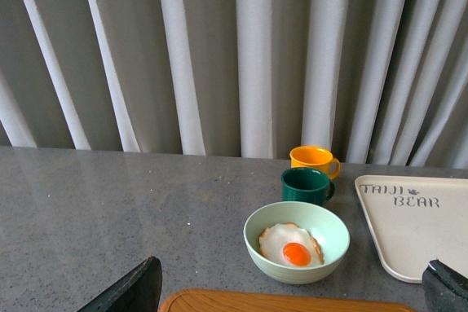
**Question:** To centre the green bowl located at (x=328, y=230) in view, should the wrist camera pan left or right?
**Answer:** Right

**Question:** If the left and right halves of the photo were swapped, would the green bowl located at (x=328, y=230) end up in the left half?
**Answer:** Yes

